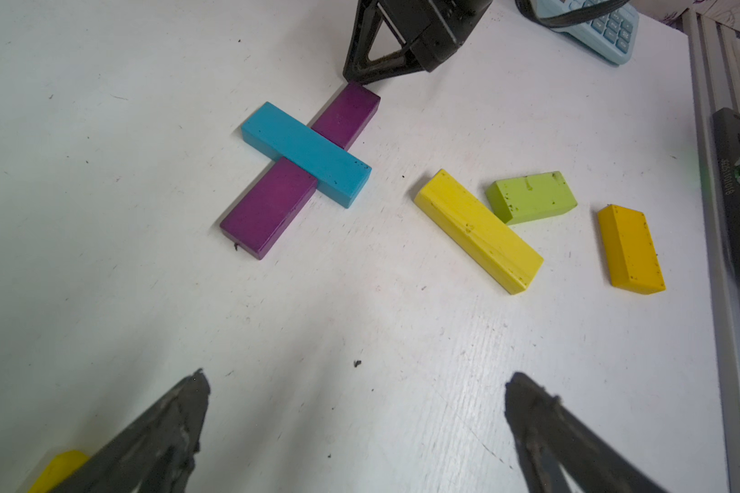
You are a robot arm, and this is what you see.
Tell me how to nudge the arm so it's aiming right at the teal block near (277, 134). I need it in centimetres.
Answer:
5.4 left, then 4.0 up
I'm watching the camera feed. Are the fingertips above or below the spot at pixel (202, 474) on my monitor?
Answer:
above
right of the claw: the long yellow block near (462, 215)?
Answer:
yes
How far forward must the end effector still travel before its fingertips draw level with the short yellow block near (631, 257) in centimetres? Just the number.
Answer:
11.9
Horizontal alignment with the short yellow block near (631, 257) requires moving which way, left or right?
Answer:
right
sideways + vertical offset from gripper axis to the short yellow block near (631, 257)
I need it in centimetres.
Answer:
19.7 right, then 3.5 down
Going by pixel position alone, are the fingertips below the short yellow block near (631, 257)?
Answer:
yes
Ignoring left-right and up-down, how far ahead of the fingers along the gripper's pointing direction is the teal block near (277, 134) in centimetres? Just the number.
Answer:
14.8
